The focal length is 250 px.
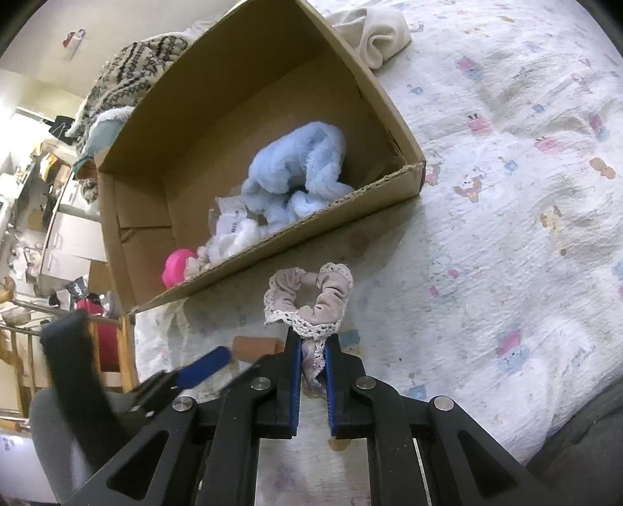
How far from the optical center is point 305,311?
0.382ft

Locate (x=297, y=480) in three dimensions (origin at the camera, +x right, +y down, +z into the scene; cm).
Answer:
(-1.1, 16.7, 12.8)

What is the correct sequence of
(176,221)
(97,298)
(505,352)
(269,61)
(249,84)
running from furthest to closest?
(97,298)
(176,221)
(249,84)
(269,61)
(505,352)

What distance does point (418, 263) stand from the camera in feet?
0.48

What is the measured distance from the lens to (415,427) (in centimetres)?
5.9

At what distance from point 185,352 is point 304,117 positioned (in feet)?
0.91

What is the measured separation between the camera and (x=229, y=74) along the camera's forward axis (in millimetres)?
187

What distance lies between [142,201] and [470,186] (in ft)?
1.13

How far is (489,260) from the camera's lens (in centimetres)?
11.9

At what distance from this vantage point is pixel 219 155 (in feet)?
0.83

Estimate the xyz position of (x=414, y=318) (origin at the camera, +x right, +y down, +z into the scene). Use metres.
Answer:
(0.063, 0.039, 0.140)

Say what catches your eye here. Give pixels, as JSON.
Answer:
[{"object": "cardboard box", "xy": [257, 257]}, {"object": "patterned knit blanket", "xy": [131, 70]}, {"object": "beige lace-trimmed scrunchie", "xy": [315, 292]}, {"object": "cream cloth", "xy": [376, 31]}]

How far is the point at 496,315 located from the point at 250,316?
0.639 ft

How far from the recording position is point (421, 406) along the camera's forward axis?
6.6 cm

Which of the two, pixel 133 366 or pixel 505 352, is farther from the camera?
pixel 133 366

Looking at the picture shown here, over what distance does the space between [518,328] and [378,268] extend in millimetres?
99

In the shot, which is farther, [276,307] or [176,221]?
[176,221]

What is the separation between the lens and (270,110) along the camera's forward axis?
224 millimetres
